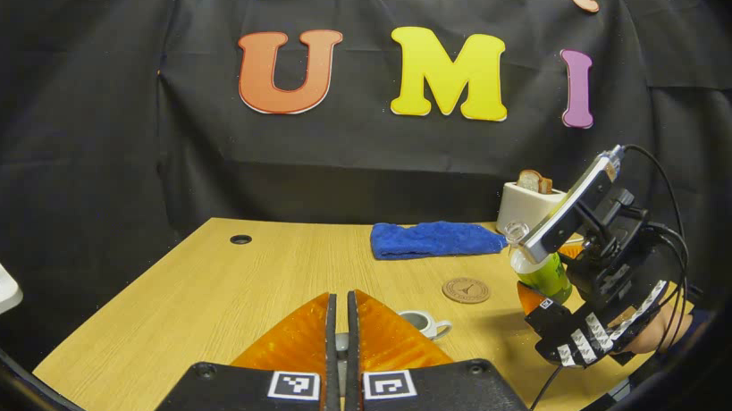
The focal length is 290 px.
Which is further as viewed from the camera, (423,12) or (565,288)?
(423,12)

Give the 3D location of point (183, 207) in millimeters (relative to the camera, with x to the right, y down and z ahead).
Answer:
(-563, 20, 759)

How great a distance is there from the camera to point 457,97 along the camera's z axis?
2.320 feet

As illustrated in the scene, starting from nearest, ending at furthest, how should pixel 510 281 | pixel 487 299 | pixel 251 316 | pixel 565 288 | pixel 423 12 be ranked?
1. pixel 565 288
2. pixel 251 316
3. pixel 487 299
4. pixel 510 281
5. pixel 423 12

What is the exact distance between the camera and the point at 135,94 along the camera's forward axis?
21.72 inches

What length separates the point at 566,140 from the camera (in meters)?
0.718

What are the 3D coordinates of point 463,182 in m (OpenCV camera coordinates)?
(0.273, -0.067, 0.765)

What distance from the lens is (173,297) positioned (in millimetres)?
358

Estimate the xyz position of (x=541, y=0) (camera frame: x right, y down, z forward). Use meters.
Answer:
(0.642, -0.764, 0.591)

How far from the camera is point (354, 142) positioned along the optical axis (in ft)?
2.428

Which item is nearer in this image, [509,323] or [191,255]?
[509,323]

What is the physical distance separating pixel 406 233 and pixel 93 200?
81.5cm

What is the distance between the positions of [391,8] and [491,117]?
1.526 feet

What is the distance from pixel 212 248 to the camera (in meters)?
0.561

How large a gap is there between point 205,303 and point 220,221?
42.7cm

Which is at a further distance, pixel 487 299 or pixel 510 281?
pixel 510 281

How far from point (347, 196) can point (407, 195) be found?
0.164 m

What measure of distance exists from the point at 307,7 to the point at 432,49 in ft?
1.337

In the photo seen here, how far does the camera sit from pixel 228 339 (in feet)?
0.988

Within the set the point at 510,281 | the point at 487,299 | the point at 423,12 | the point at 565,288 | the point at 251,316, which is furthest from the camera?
the point at 423,12

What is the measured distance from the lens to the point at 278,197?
30.36 inches

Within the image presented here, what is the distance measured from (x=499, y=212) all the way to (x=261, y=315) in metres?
0.669

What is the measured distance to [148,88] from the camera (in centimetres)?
59.2
